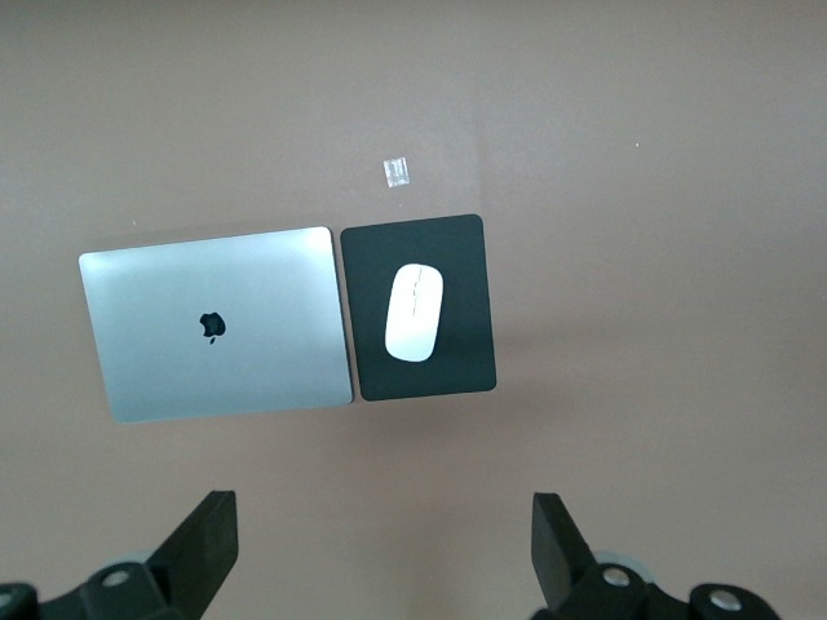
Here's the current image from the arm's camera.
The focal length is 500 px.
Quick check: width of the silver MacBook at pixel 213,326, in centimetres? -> approximately 21.1 cm
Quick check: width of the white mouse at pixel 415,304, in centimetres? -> approximately 6.0 cm
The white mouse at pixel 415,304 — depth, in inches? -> approximately 22.8 in
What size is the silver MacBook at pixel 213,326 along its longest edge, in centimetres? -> approximately 30.6 cm
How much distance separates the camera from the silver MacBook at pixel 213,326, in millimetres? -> approximately 593 mm
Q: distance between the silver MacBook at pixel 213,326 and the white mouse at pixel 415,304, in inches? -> approximately 9.5 in
